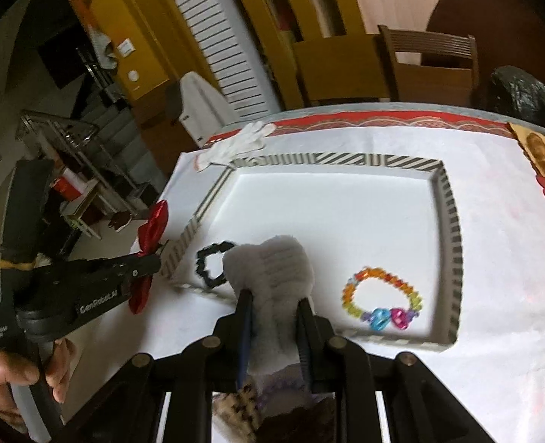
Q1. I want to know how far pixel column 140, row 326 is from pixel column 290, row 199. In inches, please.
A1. 11.3 in.

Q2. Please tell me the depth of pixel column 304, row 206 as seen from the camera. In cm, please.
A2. 30.9 cm.

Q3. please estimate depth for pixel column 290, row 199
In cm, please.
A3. 32.7 cm.

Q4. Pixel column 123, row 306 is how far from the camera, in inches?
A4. 12.1 in.

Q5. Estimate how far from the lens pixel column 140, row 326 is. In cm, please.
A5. 27.1 cm.

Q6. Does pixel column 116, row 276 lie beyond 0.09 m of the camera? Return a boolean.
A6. True

